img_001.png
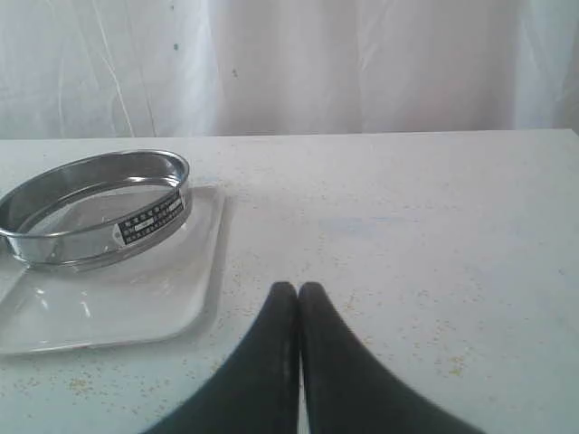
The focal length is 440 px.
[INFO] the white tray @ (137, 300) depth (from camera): 41.2 cm.
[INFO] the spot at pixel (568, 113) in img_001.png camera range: 70.9 cm.
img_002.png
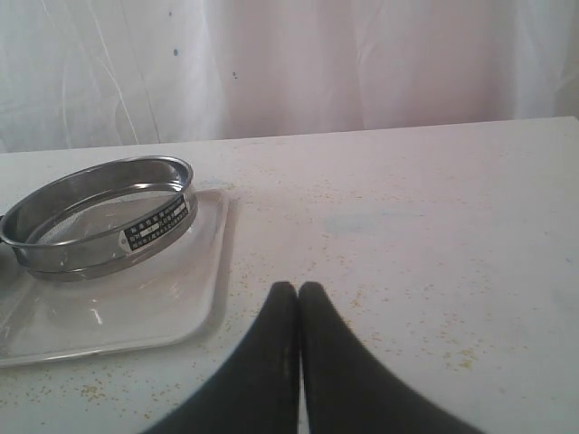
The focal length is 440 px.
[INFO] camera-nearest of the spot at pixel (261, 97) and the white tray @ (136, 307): The white tray @ (136, 307).
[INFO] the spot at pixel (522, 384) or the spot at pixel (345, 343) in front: The spot at pixel (345, 343).
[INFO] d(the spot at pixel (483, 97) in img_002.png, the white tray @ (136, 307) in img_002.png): 61.3 cm.
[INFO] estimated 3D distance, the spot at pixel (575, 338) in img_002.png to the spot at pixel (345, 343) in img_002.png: 31.6 cm.
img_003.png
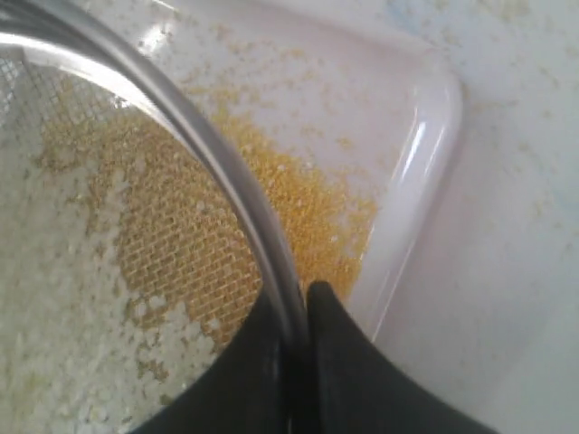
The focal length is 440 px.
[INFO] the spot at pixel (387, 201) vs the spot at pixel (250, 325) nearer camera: The spot at pixel (250, 325).
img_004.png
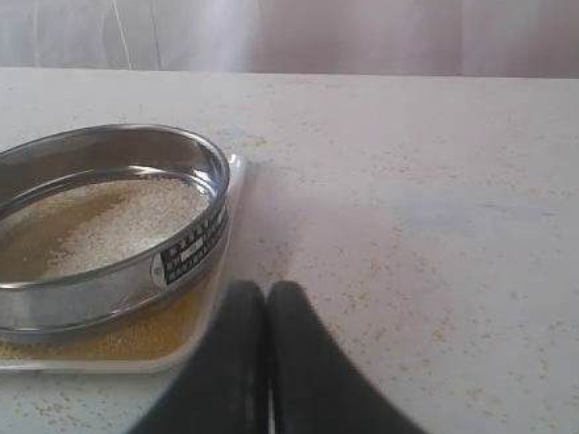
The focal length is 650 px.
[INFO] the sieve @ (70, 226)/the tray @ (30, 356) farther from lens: The sieve.
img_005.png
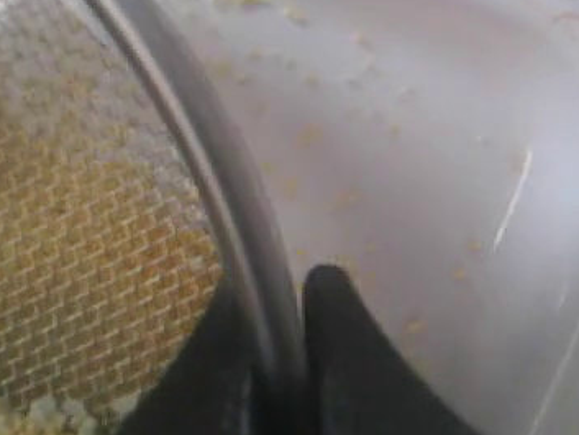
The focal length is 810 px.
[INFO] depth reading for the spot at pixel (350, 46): 14.2 cm.
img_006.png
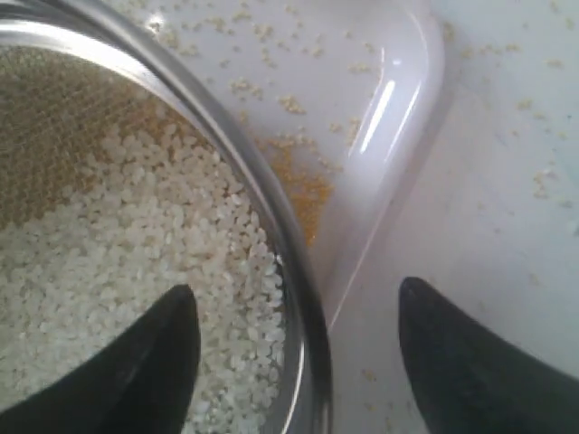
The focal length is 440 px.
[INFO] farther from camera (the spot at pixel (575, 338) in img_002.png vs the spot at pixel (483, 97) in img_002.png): The spot at pixel (483, 97) in img_002.png.
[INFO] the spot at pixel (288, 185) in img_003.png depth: 19.7 cm.
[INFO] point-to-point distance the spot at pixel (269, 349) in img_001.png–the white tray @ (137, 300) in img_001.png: 36.1 cm.
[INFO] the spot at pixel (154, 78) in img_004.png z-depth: 77.2 cm.
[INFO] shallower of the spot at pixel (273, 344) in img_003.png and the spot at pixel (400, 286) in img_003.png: The spot at pixel (273, 344) in img_003.png.
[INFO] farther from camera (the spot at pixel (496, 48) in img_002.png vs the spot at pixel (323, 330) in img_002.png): The spot at pixel (496, 48) in img_002.png.
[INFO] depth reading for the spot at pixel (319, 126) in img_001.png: 79.1 cm.
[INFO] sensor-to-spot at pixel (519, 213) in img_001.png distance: 47.9 cm.
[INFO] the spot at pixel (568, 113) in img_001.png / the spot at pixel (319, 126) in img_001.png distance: 39.4 cm.
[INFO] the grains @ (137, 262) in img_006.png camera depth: 15.0 cm.
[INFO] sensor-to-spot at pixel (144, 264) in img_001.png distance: 45.9 cm.
